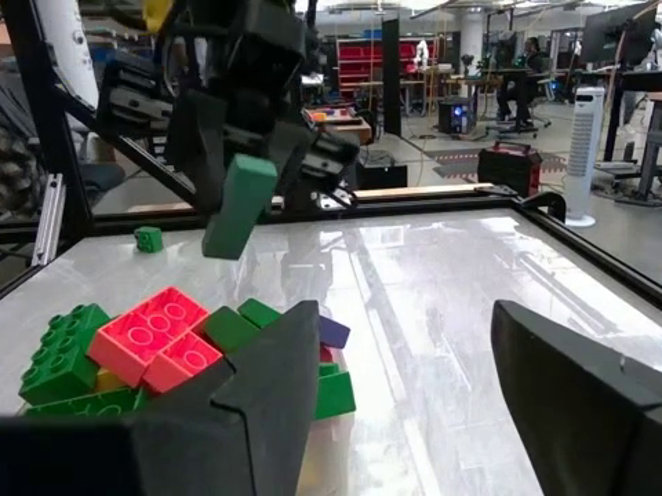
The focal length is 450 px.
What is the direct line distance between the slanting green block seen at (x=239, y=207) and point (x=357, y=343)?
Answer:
around 20.3 cm
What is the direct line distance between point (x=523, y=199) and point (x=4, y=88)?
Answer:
around 247.8 cm
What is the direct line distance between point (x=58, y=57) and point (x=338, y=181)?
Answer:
around 53.7 cm
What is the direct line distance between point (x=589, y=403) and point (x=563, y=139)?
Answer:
around 454.4 cm
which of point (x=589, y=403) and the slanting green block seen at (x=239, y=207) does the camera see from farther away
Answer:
the slanting green block seen at (x=239, y=207)
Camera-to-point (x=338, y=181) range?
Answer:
around 37.7 cm
